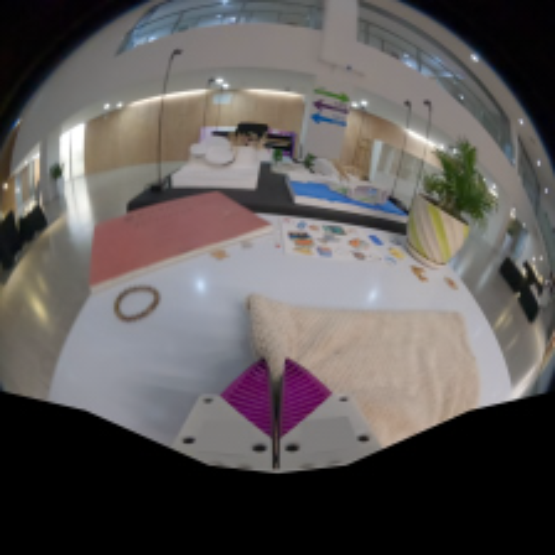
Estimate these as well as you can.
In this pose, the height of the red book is 16 mm.
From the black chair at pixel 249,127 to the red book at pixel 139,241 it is 3555 mm.
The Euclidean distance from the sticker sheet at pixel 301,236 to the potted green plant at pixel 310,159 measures 1140 mm.
